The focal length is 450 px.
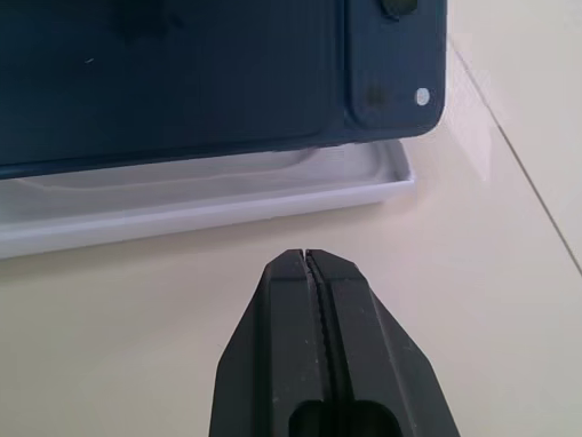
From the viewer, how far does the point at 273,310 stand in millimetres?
70

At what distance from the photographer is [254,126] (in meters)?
0.143

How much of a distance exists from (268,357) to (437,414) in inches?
0.95

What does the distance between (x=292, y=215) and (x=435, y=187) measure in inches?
3.37

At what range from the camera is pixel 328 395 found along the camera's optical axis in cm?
6.0

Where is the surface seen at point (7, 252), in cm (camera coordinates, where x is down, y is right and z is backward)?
(1.1, -9.0, -13.7)

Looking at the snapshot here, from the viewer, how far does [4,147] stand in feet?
0.367

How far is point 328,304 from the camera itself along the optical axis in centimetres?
7.2

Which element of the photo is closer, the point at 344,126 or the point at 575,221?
the point at 344,126

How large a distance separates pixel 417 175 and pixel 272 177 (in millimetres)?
82

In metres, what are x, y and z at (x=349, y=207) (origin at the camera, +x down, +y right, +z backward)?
(-0.005, 0.026, -0.202)

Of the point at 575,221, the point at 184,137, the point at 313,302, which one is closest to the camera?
the point at 313,302

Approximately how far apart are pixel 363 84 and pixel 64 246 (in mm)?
115

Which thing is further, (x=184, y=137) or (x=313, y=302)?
(x=184, y=137)

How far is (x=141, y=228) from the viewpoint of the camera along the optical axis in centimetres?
15.4

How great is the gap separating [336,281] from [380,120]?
103mm

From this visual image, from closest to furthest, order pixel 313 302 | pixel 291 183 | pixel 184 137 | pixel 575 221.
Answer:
pixel 313 302 → pixel 184 137 → pixel 291 183 → pixel 575 221

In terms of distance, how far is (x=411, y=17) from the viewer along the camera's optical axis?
6.44 inches

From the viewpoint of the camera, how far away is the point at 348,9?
15.1 centimetres

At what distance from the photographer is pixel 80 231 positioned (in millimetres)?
145

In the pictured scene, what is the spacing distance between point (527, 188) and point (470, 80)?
0.239 ft

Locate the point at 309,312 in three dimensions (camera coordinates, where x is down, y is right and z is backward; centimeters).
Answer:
(1.5, 0.3, -7.0)
